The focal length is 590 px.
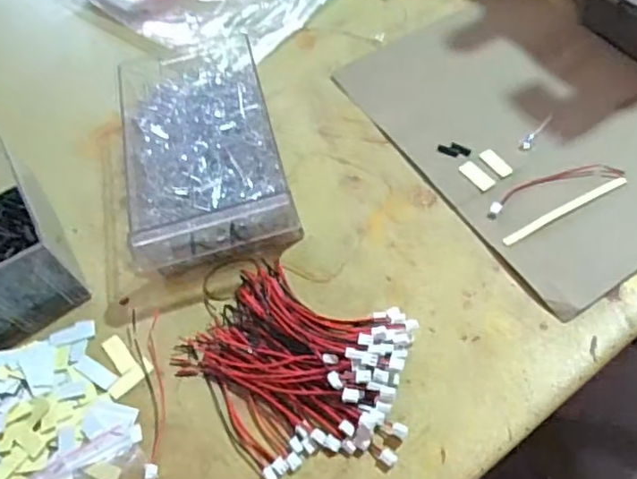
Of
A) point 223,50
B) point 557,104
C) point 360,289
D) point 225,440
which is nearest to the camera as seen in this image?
point 225,440

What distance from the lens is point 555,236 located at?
0.38 m

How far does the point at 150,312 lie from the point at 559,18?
405 mm

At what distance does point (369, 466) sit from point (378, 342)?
0.07 meters

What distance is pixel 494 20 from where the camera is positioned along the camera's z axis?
504 millimetres

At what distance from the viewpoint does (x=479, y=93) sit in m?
0.46

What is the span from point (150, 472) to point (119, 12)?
415mm

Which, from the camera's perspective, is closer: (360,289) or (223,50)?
(360,289)

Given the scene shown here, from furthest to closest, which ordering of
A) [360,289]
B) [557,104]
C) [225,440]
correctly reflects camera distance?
[557,104]
[360,289]
[225,440]

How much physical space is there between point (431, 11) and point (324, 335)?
0.33 meters

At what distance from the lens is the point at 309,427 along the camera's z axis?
13.43 inches

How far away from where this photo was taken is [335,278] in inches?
15.58

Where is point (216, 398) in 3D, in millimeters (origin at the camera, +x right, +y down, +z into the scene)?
(-60, 96, 366)

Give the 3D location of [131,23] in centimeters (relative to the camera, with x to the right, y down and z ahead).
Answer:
(-16.8, -19.6, 55.9)

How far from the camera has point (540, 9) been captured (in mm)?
501

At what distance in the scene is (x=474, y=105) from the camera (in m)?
0.46

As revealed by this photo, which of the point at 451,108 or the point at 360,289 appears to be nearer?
the point at 360,289

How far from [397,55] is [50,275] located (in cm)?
31.5

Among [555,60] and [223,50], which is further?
[223,50]

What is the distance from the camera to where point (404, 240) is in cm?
40.5

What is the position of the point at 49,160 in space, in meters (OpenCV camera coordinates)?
(-0.205, -0.061, 0.480)

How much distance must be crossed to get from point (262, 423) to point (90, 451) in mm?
99

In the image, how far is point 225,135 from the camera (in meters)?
0.45
